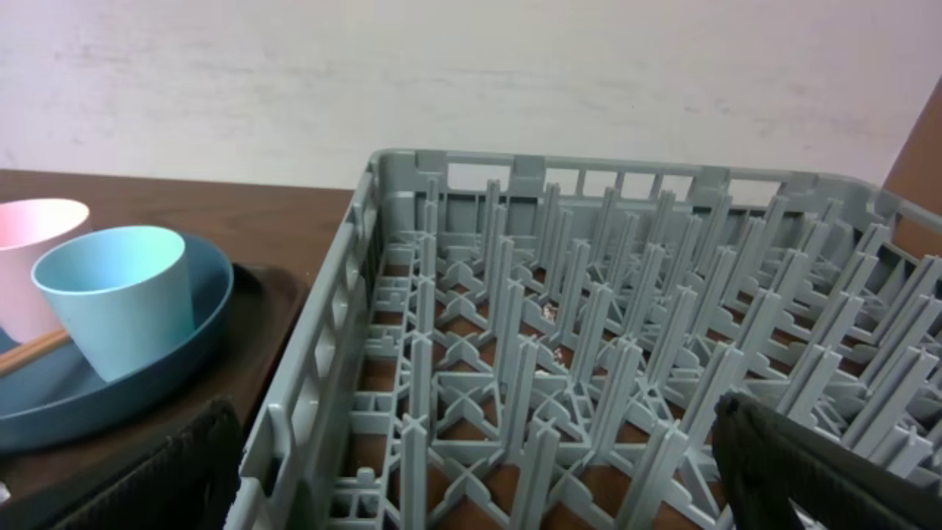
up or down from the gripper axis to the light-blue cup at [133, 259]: down
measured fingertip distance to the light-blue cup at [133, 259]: 30.5cm
